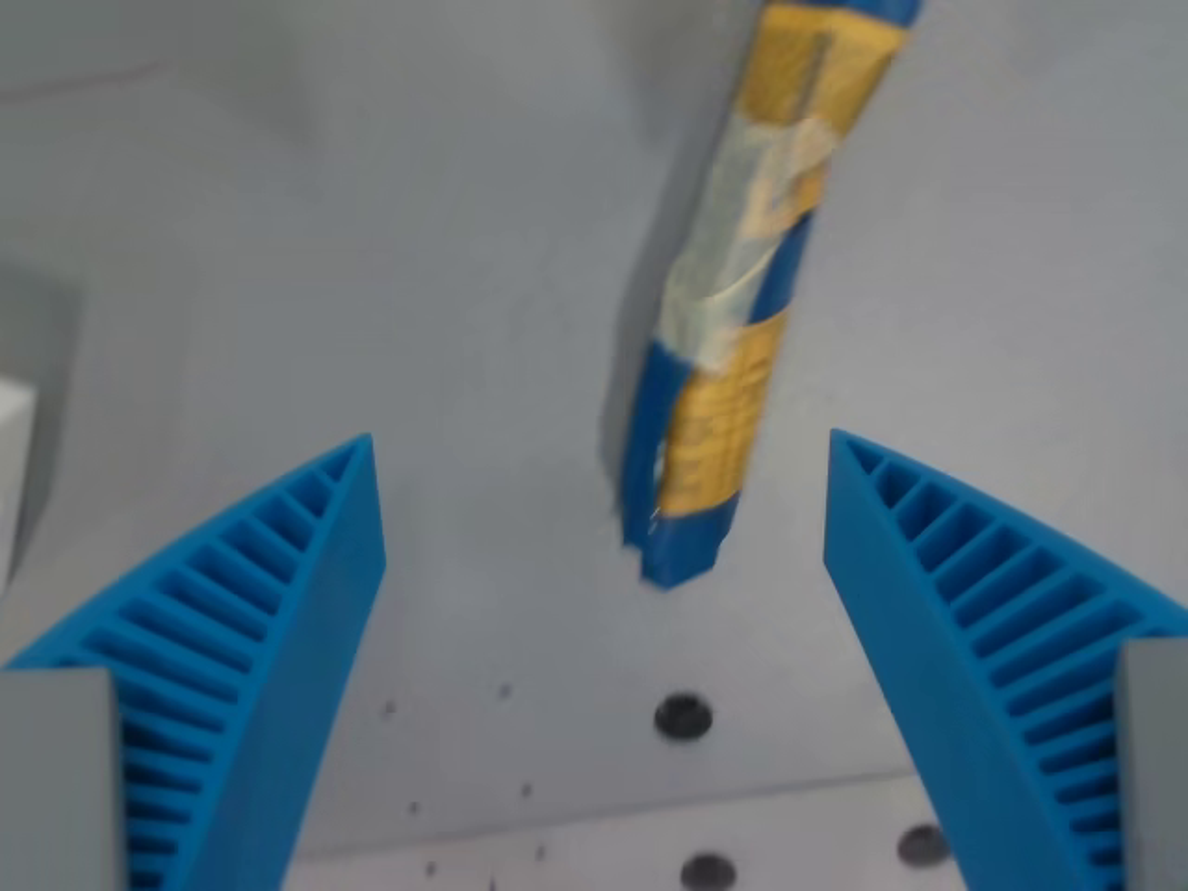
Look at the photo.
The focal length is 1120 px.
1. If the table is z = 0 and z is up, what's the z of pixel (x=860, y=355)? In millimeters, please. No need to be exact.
Its height is 0 mm.
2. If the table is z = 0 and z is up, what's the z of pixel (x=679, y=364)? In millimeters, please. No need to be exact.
It's 34 mm up.
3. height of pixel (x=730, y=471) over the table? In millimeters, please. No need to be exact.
It's 29 mm up.
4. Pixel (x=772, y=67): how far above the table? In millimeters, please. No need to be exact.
It's 27 mm up.
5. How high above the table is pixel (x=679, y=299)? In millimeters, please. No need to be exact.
Its height is 26 mm.
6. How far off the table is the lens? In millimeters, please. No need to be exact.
It's 289 mm up.
